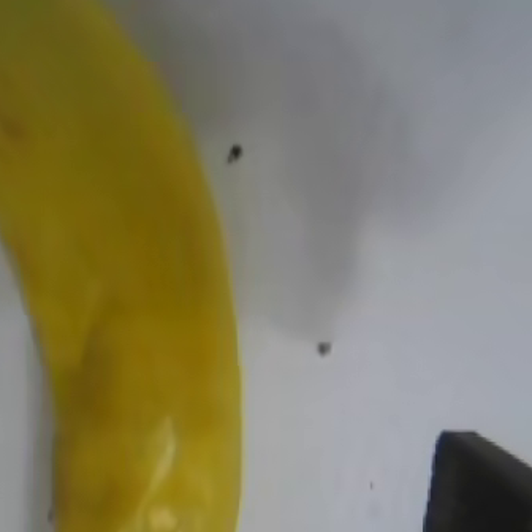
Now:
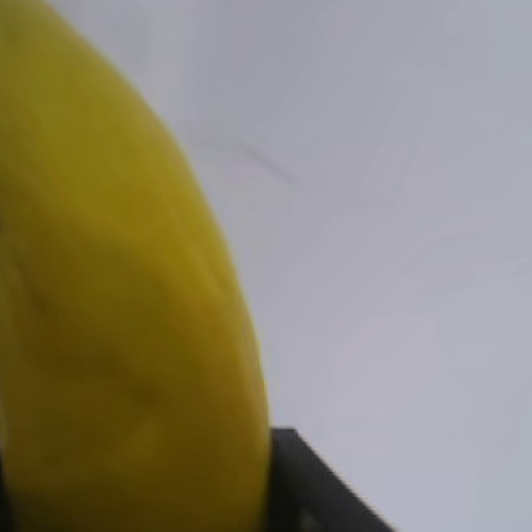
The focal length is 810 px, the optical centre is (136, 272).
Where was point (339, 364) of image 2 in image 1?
[459, 211]
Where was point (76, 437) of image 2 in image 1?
moved
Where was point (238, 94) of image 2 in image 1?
out of view
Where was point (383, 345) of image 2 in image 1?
out of view
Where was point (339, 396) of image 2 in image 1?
[458, 271]
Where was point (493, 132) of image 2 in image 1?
out of view
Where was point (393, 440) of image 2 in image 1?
out of view
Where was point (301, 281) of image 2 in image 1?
[383, 48]
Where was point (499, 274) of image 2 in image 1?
out of view
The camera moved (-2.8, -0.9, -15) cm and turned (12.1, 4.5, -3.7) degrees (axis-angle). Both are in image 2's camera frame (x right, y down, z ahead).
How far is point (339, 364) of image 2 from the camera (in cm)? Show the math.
Match in image 1: (459, 211)
Lens distortion: small
Without the rotation = (459, 211) rotated by (-12.1, -4.5, 3.7) degrees = (387, 401)
Parallax in x = 387 - 339 = 48 px
Pixels from centre = 387 - 136 = 251 px
Depth = (focal length · move right - pixels from centre · move ahead) / parallax = (810 · (-2.8) - 251 · (-15)) / 48 = (-2268 - (-3765)) / 48 = 1497 / 48 = 31.2 cm
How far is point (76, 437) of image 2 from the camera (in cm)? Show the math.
Match in image 1: it moved, so can't triangulate
Depth ≈ 9.7 cm
